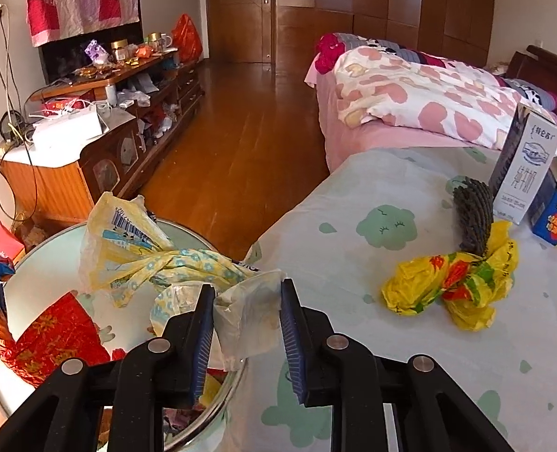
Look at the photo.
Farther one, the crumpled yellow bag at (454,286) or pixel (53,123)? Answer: Pixel (53,123).
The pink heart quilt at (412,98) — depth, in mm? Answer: About 732 mm.
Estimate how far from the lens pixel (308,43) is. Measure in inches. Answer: Maybe 108.9 in.
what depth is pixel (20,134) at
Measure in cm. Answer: Approximately 70.1 cm.
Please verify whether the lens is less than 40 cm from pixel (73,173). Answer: no
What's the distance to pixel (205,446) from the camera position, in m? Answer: I'd estimate 0.125 m.
